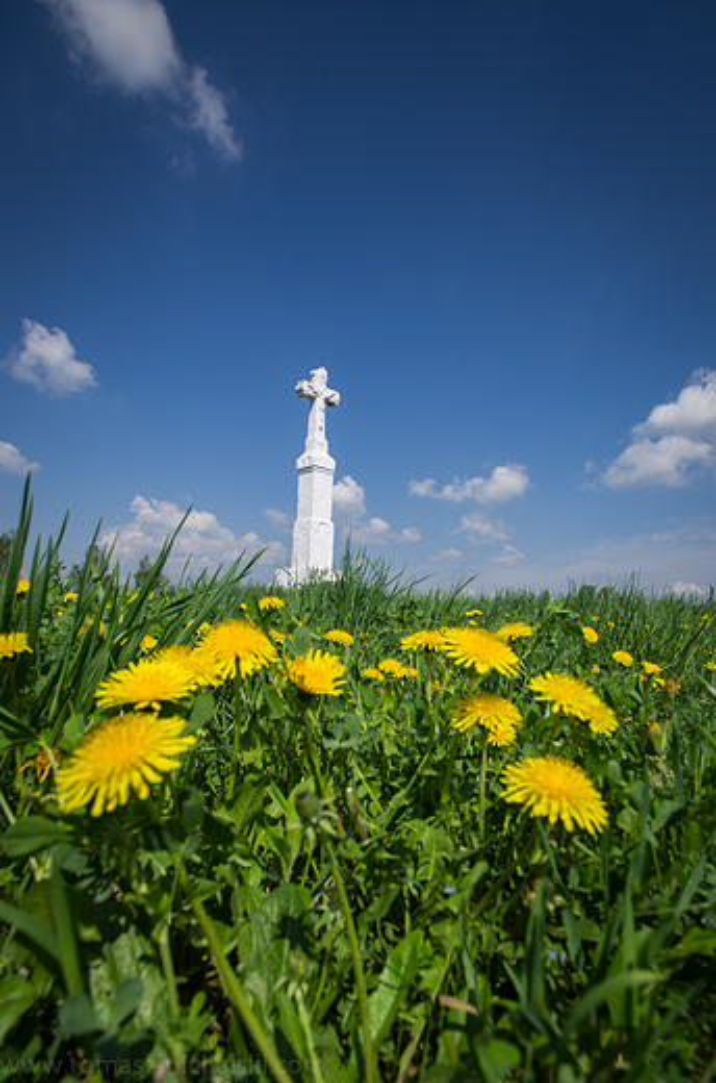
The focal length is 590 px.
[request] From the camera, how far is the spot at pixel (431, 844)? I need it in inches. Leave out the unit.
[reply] 9.6
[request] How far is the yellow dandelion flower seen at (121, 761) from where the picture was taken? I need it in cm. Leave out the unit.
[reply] 18.6
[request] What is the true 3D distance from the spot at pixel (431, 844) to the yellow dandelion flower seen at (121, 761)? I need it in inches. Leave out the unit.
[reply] 5.2
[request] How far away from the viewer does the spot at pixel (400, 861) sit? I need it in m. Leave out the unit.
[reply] 0.234
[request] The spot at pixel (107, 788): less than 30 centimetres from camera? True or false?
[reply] true
